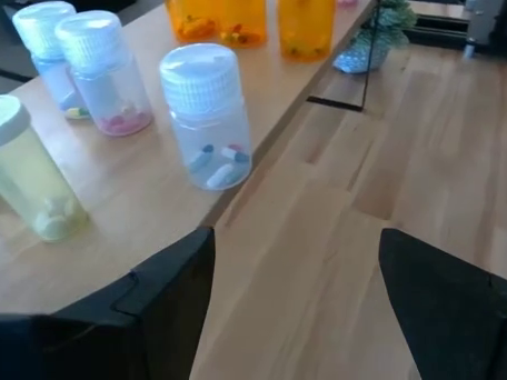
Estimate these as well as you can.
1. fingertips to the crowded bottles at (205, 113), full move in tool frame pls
The move is 0.038 m left, 0.031 m up and 0.054 m forward.
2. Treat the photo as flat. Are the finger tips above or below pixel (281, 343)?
The finger tips appear above pixel (281, 343) in the photo.
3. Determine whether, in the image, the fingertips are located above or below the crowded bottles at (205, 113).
The fingertips appear below the crowded bottles at (205, 113) in the image.
